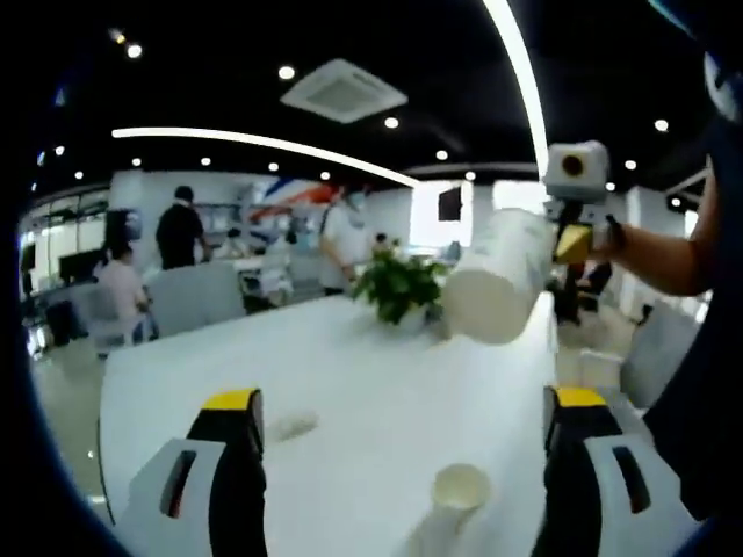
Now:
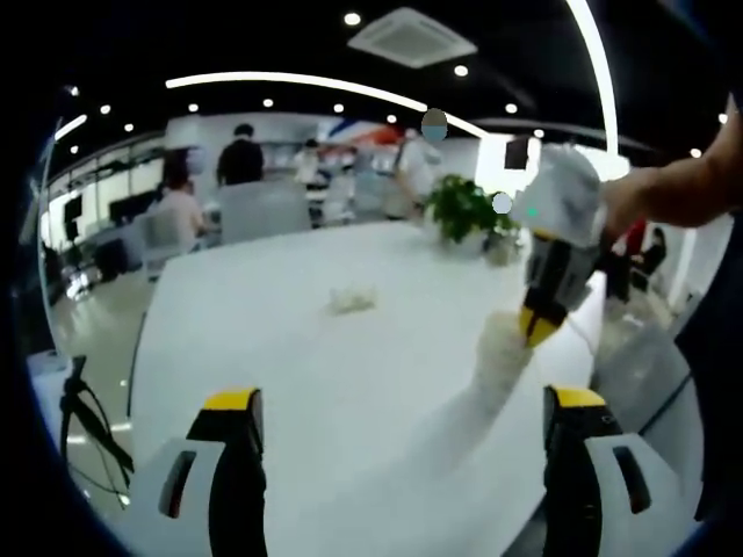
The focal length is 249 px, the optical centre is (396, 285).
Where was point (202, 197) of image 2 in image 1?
[142, 266]
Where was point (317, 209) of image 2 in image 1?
[255, 279]
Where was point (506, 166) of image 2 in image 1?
[440, 218]
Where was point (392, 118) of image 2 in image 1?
[326, 175]
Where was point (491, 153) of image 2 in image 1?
[424, 202]
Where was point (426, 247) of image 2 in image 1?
[366, 329]
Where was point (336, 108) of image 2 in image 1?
[271, 167]
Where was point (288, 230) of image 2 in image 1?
[223, 316]
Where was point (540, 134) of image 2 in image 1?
[471, 176]
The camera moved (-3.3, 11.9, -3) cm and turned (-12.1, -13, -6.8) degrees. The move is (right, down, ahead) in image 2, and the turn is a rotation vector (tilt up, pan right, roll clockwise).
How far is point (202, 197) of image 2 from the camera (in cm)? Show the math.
Same point in image 1: (142, 266)
Lens distortion: too large to triangulate
Estimated depth: about 333.0 cm
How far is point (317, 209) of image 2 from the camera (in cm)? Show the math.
Same point in image 1: (255, 279)
Lens distortion: too large to triangulate
Estimated depth: about 262.9 cm
